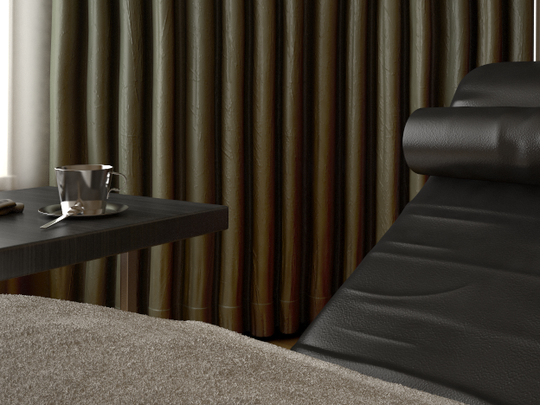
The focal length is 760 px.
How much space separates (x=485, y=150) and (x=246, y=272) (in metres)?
1.15

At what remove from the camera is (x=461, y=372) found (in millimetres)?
1079

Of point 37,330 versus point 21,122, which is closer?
point 37,330

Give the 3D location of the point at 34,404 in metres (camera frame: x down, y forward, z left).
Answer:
(0.14, 0.57, 0.17)

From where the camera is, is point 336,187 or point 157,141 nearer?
point 157,141

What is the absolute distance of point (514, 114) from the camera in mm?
1295

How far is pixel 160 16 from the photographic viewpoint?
2135mm

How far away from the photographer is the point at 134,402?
56cm

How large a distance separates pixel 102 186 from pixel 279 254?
112cm

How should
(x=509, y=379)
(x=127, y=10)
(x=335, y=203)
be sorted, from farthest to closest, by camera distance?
(x=335, y=203)
(x=127, y=10)
(x=509, y=379)

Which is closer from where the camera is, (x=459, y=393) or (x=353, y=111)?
(x=459, y=393)

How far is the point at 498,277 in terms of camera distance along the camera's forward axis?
1.20m

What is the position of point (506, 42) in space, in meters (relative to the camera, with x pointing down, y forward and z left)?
(-0.47, 2.23, -0.71)

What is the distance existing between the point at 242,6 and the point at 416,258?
113 centimetres

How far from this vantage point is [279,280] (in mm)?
2339

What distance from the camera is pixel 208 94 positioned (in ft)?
7.15

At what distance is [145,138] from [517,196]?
4.00 feet

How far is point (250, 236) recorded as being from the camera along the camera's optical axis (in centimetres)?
233

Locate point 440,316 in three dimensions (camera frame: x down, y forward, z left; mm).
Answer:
(170, 1183, -257)

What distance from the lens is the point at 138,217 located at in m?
1.30

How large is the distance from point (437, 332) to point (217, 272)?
1.22m

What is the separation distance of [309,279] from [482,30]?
910 mm

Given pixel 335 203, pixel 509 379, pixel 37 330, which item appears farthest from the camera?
pixel 335 203
